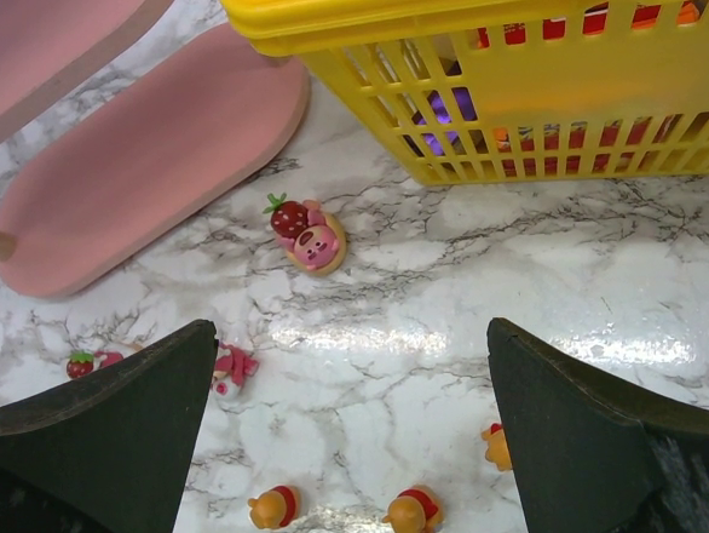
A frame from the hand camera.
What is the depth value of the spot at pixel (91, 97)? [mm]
About 586 millimeters.
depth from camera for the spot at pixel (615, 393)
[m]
About 0.085 meters.
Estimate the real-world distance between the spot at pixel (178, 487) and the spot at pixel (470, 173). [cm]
About 31.1 centimeters.
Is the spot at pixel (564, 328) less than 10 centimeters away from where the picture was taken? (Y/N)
N.
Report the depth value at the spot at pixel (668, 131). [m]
About 0.277 meters.
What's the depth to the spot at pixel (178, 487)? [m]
About 0.121 meters.
